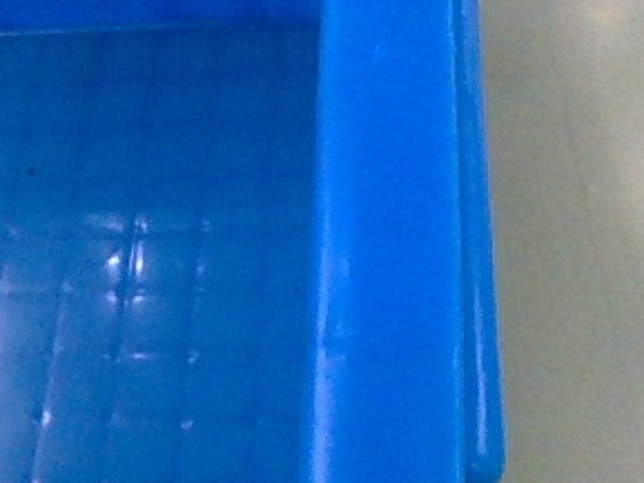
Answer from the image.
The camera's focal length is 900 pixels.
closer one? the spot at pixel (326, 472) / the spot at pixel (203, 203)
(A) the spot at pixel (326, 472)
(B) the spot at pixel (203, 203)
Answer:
A
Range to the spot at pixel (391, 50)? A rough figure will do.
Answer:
4 in
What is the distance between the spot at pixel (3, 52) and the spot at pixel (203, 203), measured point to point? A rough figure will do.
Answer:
4 in
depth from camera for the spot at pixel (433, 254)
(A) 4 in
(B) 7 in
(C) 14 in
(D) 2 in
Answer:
A
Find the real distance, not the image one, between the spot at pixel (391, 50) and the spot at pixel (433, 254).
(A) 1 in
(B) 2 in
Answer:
A
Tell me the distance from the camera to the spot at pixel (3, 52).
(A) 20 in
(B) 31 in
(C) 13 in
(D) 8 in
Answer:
C
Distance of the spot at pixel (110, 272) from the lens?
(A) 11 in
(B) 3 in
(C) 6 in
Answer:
A
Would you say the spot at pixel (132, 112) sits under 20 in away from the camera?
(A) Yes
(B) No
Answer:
A
